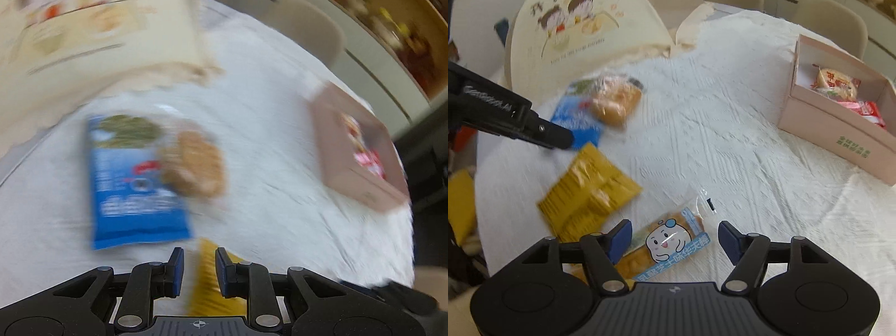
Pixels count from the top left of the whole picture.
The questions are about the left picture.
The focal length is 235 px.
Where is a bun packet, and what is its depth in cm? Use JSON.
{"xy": [194, 165], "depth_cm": 21.2}
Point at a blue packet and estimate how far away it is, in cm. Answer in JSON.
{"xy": [134, 184], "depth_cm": 19.7}
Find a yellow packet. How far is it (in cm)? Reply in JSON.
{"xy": [202, 287], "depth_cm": 19.3}
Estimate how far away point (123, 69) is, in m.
0.249
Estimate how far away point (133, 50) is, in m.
0.242
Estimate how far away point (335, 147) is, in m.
0.306
